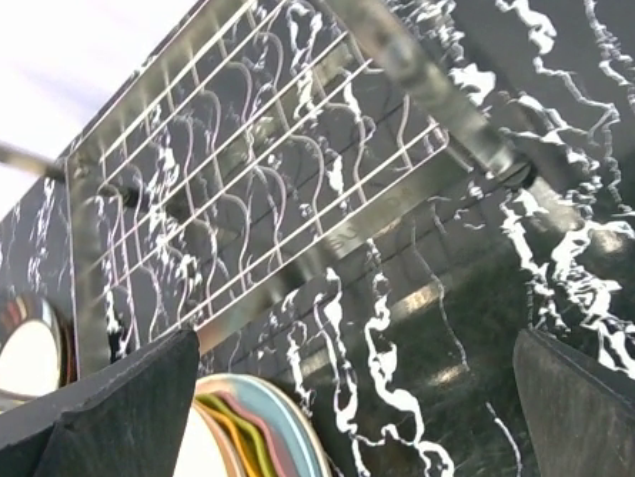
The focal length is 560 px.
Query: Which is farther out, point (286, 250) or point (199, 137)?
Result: point (199, 137)
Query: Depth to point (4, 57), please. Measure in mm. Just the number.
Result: 686
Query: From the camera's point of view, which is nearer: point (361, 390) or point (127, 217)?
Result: point (361, 390)
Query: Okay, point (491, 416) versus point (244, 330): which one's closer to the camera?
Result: point (491, 416)
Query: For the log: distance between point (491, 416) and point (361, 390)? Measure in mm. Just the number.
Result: 95
